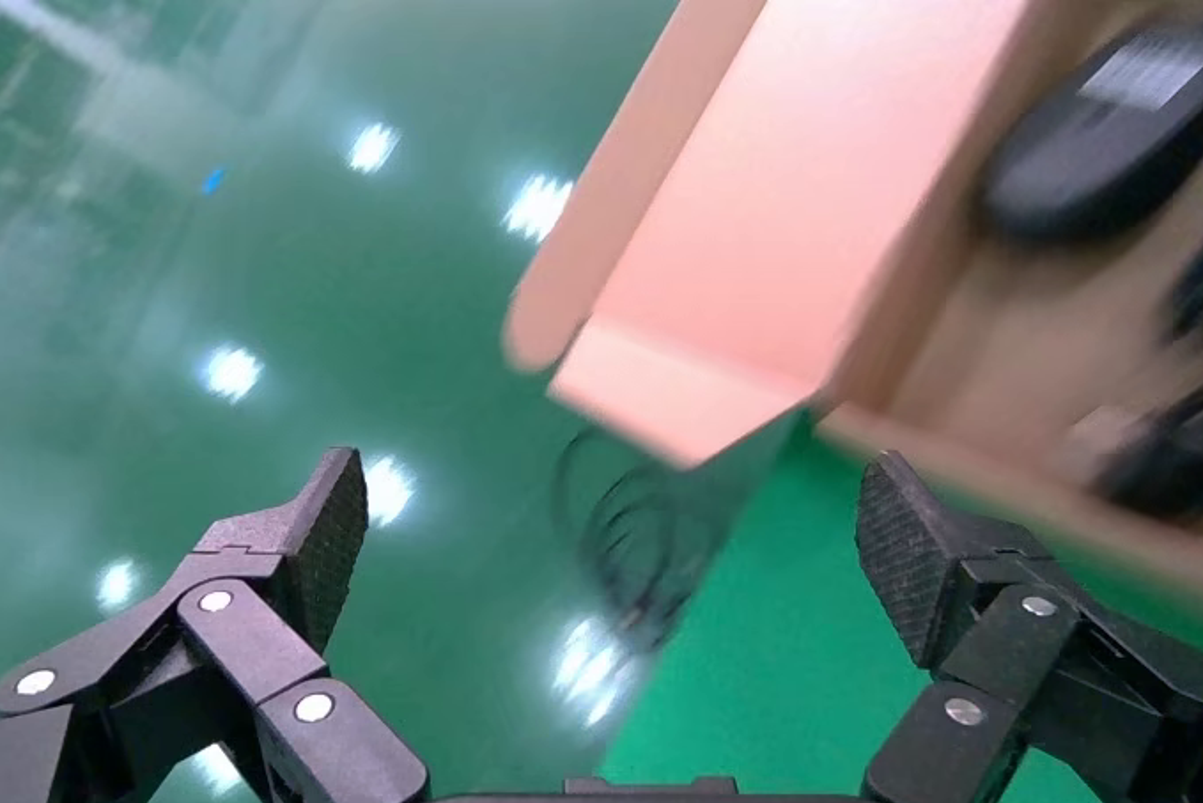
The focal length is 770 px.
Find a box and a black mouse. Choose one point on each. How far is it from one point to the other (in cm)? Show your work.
Box: at (987, 344), depth ≈ 32.1 cm
Black mouse: at (1102, 151), depth ≈ 29.6 cm
Offset across the image ≈ 7.9 cm
Depth offset = 32.1 - 29.6 = 2.5 cm
Straight-line distance = √(offset across the image² + depth offset²) = √(7.9² + 2.5²) = 8.3 cm
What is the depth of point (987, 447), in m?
0.308
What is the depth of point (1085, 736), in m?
0.102
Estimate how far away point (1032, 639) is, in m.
0.097
